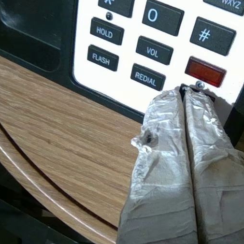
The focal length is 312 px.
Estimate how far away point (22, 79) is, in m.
0.190
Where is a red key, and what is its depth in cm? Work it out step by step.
Position in the image: (204, 71)
Opposite edges: (187, 64), (222, 79)
Size in the image = sqrt((222 - 187)**2 + (79 - 64)**2) = 38 px
Actual size ~ 1.4 cm
Distance = focal length * actual size / size in the image = 312 * 1.4 / 38 = 11.5 cm
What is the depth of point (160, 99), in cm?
11.7
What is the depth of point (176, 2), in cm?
10.8
